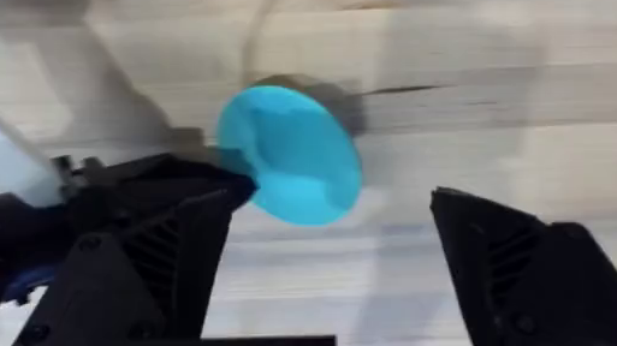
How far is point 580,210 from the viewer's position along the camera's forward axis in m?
0.352

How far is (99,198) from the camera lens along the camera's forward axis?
0.243 m

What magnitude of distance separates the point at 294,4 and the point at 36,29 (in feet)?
0.602

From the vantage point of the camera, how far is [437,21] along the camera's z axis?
1.017 ft

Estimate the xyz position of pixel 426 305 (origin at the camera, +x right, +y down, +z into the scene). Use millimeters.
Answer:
(105, 118, 386)

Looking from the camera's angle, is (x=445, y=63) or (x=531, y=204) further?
(x=531, y=204)

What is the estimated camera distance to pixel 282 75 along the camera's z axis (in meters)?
0.326

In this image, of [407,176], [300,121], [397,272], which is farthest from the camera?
[397,272]

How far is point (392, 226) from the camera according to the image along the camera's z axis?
36.2cm

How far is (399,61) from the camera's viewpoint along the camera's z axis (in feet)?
1.050

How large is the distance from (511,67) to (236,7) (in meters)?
0.204

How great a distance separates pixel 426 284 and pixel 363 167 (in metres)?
0.121

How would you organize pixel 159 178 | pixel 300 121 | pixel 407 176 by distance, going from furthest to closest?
pixel 407 176
pixel 300 121
pixel 159 178

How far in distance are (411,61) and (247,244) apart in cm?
19.8

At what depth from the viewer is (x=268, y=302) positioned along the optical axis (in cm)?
39.1

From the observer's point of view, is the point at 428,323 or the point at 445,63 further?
the point at 428,323

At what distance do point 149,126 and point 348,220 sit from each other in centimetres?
17.2

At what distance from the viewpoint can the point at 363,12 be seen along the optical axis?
0.310 metres

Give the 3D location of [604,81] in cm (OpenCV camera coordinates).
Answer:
(22.2, -6.9, 31.9)

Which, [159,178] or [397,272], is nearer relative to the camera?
[159,178]

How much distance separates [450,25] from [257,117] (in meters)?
0.154

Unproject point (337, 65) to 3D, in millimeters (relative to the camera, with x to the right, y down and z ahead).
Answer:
(21, -79, 322)

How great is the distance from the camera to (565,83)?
1.052 ft
